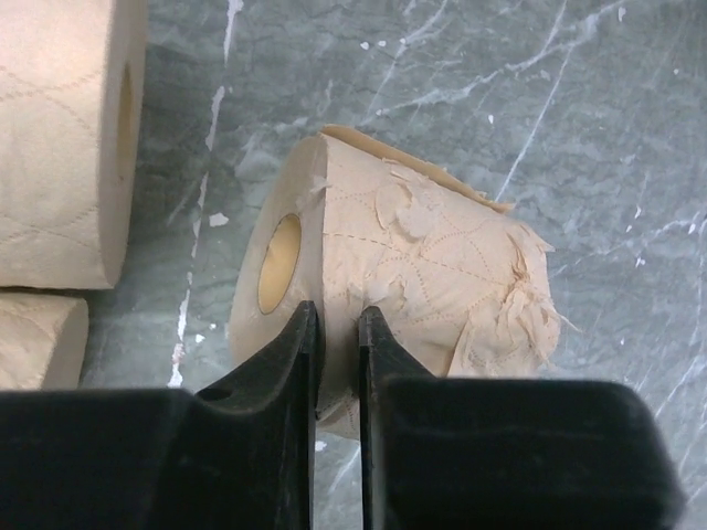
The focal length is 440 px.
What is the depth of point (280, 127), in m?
0.22
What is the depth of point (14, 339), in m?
0.12
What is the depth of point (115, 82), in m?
0.11
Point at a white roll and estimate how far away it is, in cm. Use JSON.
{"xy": [365, 225], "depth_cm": 14.6}
